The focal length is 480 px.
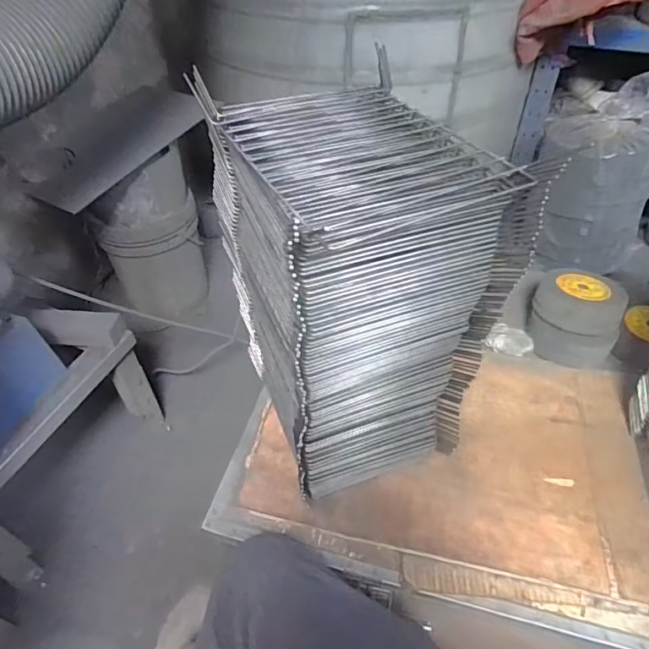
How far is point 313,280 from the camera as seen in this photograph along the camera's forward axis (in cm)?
38.3

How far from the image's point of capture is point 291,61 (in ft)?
4.33

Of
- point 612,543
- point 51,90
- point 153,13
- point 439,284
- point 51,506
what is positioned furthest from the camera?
point 153,13

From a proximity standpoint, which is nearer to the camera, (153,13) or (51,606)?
(51,606)

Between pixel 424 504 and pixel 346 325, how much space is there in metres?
0.36

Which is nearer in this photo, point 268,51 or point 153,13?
point 268,51

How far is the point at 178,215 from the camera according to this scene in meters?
1.38

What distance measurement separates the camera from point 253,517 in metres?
0.67

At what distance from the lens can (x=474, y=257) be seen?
0.44 m

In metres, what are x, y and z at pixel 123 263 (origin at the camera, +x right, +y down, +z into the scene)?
(-0.605, -0.185, 1.450)

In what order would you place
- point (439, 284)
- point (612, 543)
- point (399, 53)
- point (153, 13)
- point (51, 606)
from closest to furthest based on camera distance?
point (439, 284) < point (612, 543) < point (51, 606) < point (399, 53) < point (153, 13)

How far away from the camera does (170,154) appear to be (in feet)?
4.28

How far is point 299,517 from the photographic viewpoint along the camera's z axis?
0.66 meters

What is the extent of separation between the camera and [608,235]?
1523 mm

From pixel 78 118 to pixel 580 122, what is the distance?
1.61 meters

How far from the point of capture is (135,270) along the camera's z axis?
146.1 cm

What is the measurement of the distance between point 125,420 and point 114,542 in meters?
0.31

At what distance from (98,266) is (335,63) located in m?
1.01

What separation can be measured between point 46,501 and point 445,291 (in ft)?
3.48

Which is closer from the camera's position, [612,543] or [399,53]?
[612,543]

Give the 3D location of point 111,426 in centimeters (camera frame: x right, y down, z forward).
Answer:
(-56.5, 27.0, 127.7)

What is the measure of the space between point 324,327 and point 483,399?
46.6 cm

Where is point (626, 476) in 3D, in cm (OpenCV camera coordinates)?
(43.5, 21.8, 69.8)
